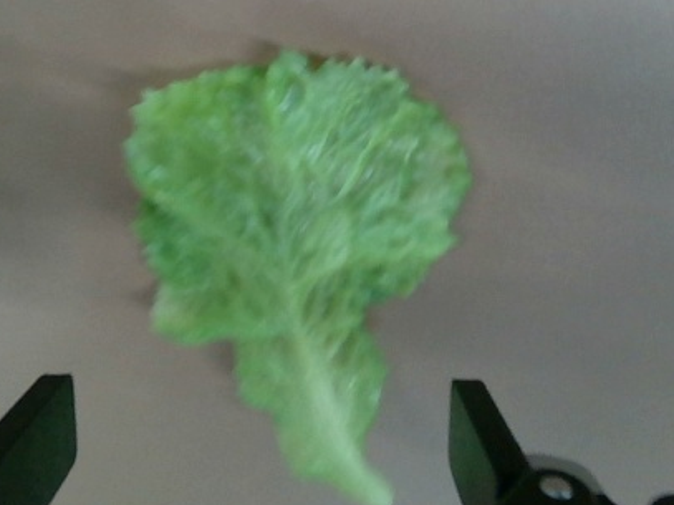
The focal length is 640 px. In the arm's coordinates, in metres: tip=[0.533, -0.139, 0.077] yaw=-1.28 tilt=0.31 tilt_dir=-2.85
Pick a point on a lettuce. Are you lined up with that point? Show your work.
Lettuce: pixel (303, 186)
Where the gripper would land: (276, 271)
Gap right in the image ≈ 0.010 m
Gap up in the image ≈ 0.028 m
Image right, in the arm's axes = (cos(yaw), sin(yaw)) = (cos(-1.28), sin(-1.28)) = (0.287, -0.958)
Image up, in the arm's axes = (-sin(yaw), cos(yaw)) = (0.958, 0.287)
Move = gap right × image right + gap up × image up = 0.010 × (0.287, -0.958) + 0.028 × (0.958, 0.287) = (0.030, -0.002) m
Goal = tip + move = (0.533, -0.139) + (0.030, -0.002) = (0.563, -0.141) m
Distance to move = √(0.030² + (-0.002)²) = 0.030 m
Lined up (within 0.02 m)? 0.030 ≥ 0.02, so no
